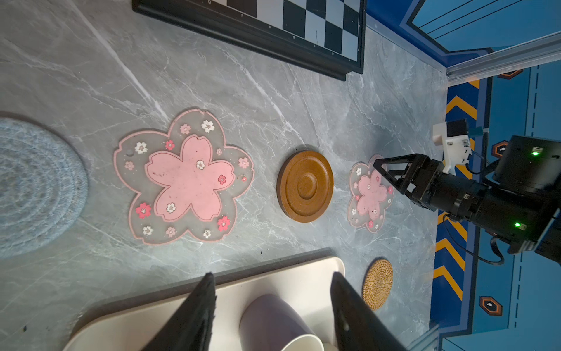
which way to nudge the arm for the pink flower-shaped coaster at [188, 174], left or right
The pink flower-shaped coaster at [188, 174]? left.
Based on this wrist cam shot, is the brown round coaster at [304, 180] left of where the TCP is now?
no
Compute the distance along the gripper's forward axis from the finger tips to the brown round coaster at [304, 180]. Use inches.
It's 8.6 inches.
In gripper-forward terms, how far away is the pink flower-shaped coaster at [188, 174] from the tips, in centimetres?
15.0 centimetres.
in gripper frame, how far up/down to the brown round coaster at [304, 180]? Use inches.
The TCP, moving up or down in gripper coordinates to center on the brown round coaster at [304, 180], needs to go 2.6 inches down.
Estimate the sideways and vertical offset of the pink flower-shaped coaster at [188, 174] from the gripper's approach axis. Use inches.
Move the gripper 3.9 inches to the left and 0.8 inches down.
